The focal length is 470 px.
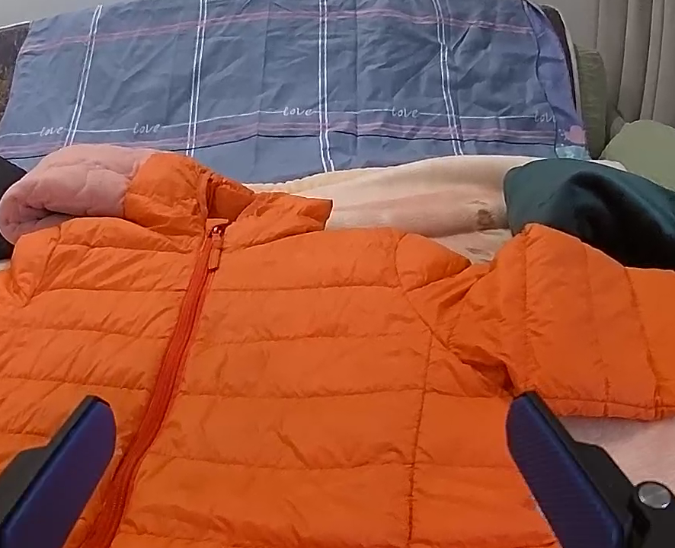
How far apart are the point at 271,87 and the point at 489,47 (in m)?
0.573

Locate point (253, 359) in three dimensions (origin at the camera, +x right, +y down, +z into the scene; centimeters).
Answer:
(-5.6, 5.8, 31.1)

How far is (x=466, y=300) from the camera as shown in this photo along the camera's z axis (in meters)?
0.332

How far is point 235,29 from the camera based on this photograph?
1053mm

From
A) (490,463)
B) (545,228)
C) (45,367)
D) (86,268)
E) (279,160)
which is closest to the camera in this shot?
(490,463)

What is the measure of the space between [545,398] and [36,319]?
0.378m

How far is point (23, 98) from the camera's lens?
0.991 m

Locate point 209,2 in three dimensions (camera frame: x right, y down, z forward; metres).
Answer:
(-0.327, -0.709, 1.050)

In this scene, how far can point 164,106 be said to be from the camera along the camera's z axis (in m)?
1.036

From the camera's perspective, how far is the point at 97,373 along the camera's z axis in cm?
28.9

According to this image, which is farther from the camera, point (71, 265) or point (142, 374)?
point (71, 265)

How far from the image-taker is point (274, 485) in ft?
0.705

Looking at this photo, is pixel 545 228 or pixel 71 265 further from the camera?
pixel 71 265

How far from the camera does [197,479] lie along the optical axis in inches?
8.56

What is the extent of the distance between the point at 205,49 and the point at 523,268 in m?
1.029

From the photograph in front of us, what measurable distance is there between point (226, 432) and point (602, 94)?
1411mm

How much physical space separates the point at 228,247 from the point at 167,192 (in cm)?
9.6

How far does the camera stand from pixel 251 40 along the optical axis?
41.54 inches

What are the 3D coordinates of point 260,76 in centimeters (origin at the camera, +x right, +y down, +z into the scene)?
(-18.3, -47.6, 105.4)

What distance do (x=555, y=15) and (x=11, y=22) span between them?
1.649 meters

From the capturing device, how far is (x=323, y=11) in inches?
41.98

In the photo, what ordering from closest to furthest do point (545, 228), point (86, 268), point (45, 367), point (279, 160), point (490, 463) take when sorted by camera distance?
point (490, 463), point (45, 367), point (545, 228), point (86, 268), point (279, 160)

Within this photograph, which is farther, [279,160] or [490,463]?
[279,160]
